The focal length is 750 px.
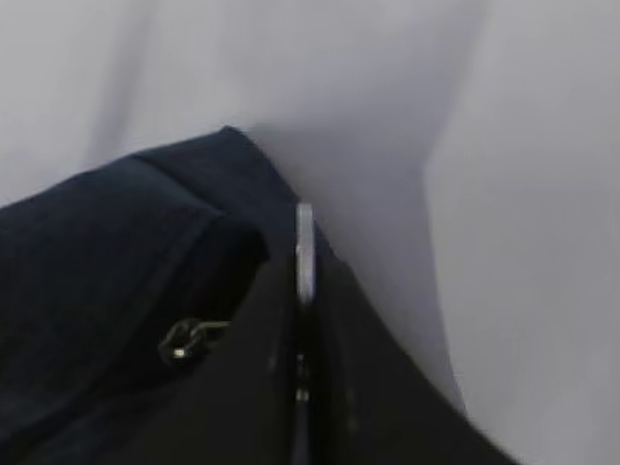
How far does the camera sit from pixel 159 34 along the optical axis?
302mm

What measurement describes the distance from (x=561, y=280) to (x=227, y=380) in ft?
0.560

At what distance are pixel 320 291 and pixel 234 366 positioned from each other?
0.85 inches

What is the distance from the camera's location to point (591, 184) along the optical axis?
0.228 metres

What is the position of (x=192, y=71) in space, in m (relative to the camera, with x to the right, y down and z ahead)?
(-0.047, -0.064, 0.294)

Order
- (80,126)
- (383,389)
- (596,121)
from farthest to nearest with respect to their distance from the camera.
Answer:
(80,126) > (596,121) > (383,389)

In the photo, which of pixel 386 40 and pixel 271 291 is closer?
pixel 271 291

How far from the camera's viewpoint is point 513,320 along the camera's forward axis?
0.240m

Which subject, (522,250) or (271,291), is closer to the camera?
(271,291)

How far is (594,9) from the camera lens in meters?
0.226

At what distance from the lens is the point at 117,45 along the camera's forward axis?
312 millimetres

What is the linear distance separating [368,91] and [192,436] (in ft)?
0.662

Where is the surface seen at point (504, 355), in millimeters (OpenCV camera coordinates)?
(61, 38, 241)

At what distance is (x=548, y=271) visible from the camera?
0.235 meters

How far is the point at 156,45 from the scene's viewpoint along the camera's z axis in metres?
0.303

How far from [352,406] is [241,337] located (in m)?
0.019

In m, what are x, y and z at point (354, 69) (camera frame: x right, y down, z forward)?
(0.016, -0.058, 0.264)

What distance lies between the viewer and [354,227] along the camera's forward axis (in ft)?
0.861

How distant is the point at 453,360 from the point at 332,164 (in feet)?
0.255

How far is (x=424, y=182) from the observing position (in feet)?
0.828

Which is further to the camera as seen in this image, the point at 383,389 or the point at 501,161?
the point at 501,161

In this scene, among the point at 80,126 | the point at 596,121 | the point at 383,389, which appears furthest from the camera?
the point at 80,126
